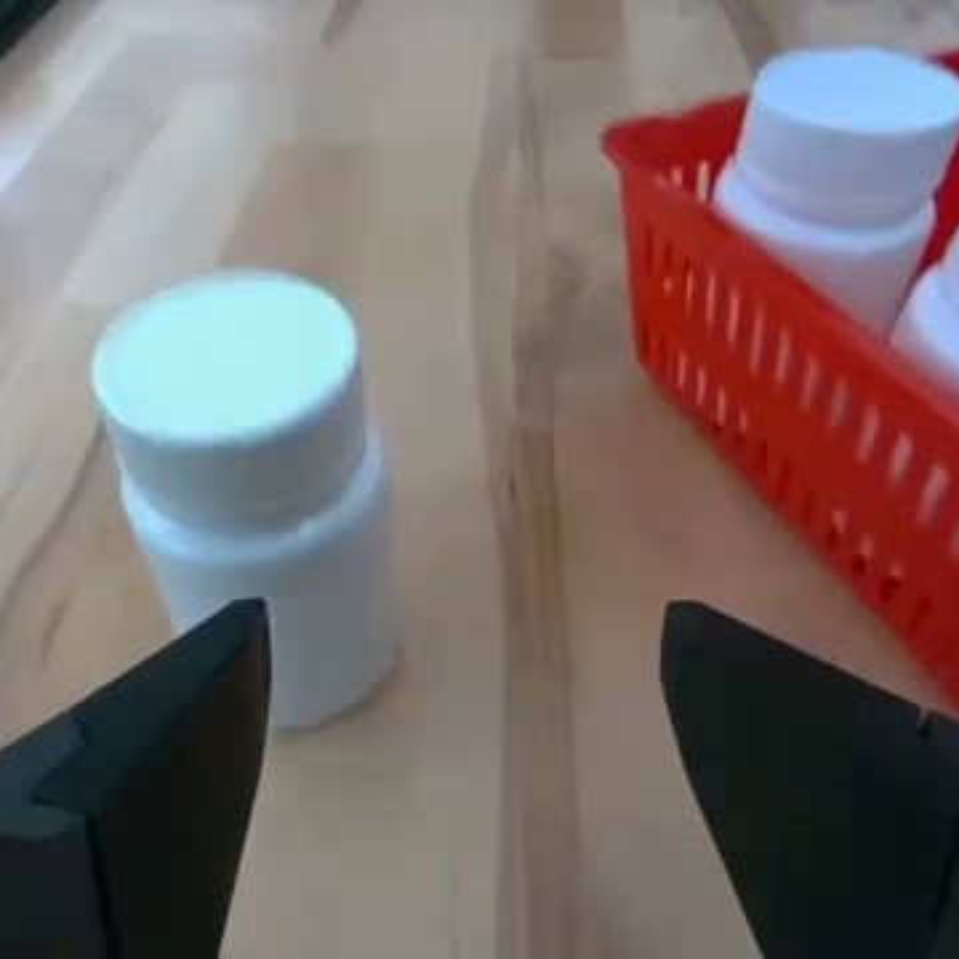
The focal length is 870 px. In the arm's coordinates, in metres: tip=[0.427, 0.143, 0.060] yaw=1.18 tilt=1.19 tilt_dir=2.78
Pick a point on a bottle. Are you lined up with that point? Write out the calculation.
Bottle: at (227, 360)
Where the gripper would land, going straight down: (477, 817)
Error right in the image ≈ -0.029 m
Error up in the image ≈ 0.026 m
Image right, in the arm's axes = (cos(yaw), sin(yaw)) = (cos(1.18), sin(1.18)) = (0.381, 0.925)
Image up, in the arm's axes = (-sin(yaw), cos(yaw)) = (-0.925, 0.381)
Move = error right × image right + error up × image up = -0.029 × (0.381, 0.925) + 0.026 × (-0.925, 0.381) = (-0.035, -0.017) m
Goal = tip + move = (0.427, 0.143) + (-0.035, -0.017) = (0.392, 0.126) m
Length of the move = √((-0.035)² + (-0.017)²) = 0.039 m
Lined up (within 0.02 m)? 0.039 ≥ 0.02, so no
